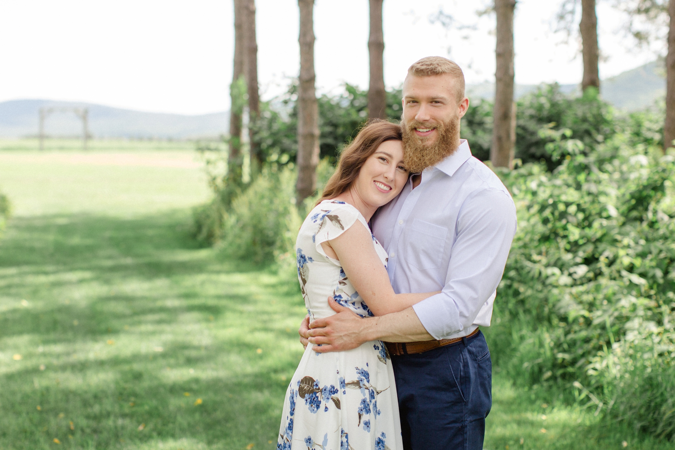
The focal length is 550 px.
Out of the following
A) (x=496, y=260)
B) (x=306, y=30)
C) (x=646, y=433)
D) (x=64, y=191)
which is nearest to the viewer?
(x=496, y=260)

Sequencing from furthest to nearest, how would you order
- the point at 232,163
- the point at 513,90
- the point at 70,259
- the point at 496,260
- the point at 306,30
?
the point at 232,163 → the point at 70,259 → the point at 306,30 → the point at 513,90 → the point at 496,260

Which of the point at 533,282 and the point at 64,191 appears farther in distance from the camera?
the point at 64,191

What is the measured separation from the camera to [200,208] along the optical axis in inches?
533

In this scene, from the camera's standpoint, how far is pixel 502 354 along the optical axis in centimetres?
511

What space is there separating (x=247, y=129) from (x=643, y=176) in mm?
9309

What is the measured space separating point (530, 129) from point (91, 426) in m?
9.72

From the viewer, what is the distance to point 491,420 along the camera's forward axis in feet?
13.5

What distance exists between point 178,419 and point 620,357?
3.33 m

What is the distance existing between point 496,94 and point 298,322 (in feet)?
13.0

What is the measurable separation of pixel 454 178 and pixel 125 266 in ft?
29.2

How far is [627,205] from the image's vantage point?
4.72 m

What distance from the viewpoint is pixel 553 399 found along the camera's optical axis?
14.1 ft

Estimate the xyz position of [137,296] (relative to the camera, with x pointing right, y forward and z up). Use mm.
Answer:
(-2876, 7949, -1027)

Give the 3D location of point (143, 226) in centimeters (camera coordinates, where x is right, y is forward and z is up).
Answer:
(-530, 1506, -4)

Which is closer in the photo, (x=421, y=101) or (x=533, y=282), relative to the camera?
(x=421, y=101)

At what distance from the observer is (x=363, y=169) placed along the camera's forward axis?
2436 millimetres

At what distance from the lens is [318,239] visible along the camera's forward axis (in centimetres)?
221

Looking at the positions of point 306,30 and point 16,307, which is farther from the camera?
point 306,30

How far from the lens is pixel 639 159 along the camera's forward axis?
180 inches

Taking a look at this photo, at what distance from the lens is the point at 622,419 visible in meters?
3.80

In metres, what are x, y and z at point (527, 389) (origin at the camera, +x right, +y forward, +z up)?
(1.56, 4.52, -1.35)

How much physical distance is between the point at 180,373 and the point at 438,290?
358cm
